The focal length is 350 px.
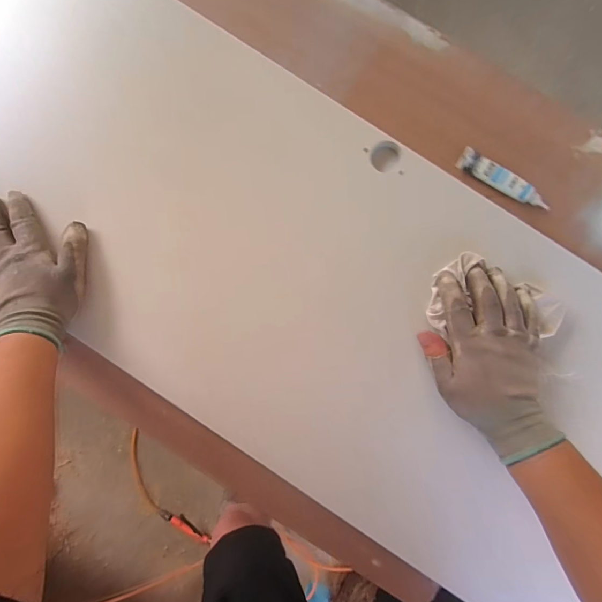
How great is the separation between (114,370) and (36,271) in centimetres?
13.5

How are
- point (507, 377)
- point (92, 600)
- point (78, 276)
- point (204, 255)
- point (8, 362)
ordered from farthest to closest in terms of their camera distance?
point (92, 600)
point (204, 255)
point (78, 276)
point (507, 377)
point (8, 362)

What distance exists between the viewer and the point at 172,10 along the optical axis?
0.408 m

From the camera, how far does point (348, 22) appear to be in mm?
416

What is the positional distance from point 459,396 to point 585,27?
4.633ft

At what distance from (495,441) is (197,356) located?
356 millimetres

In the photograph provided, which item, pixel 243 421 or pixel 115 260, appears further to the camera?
pixel 243 421

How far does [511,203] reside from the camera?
40.5 centimetres

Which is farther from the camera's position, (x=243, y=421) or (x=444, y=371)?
(x=243, y=421)

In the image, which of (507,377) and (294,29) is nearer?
(507,377)

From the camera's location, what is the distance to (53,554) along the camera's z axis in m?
1.119

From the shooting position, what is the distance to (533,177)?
1.350ft

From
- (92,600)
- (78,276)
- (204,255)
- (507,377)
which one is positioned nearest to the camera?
(507,377)

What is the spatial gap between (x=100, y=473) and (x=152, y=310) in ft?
3.422

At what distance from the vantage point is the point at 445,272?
1.269 feet

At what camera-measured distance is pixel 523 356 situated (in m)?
0.350

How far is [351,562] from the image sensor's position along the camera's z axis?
0.418 m

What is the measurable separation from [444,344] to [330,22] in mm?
399

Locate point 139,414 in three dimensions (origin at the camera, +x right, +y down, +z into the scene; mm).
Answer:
(-196, 138, 423)

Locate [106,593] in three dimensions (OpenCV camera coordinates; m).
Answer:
(-0.644, 0.972, 1.150)

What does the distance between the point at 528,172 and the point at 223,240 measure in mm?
382

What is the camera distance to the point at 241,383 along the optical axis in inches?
18.88

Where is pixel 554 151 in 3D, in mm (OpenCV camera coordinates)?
(294, -173, 407)
